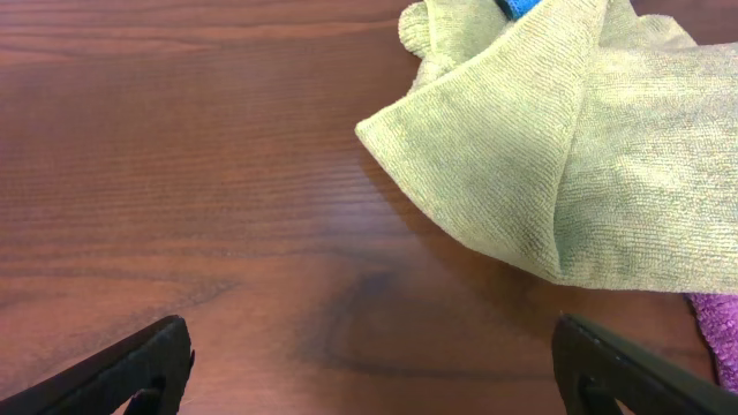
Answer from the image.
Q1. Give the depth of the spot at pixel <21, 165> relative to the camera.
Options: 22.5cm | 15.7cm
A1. 22.5cm

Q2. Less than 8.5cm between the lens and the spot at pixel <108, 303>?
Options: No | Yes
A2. No

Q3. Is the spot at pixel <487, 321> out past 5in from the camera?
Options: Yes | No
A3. Yes

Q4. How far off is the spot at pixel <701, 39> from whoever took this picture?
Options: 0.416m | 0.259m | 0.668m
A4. 0.259m

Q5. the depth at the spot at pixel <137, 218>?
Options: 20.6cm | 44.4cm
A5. 20.6cm

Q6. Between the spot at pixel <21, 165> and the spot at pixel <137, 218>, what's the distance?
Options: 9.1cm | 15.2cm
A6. 9.1cm

